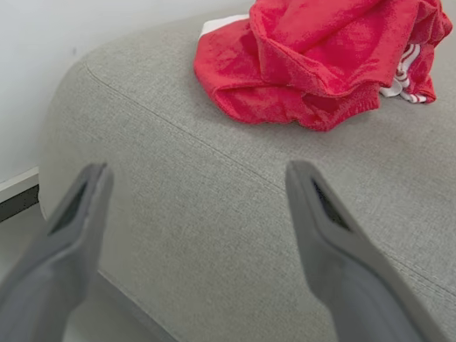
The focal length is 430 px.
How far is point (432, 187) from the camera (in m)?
0.35
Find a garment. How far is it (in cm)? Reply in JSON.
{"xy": [345, 28], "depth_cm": 36.7}
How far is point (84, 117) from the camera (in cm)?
44.6
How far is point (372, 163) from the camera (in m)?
0.37
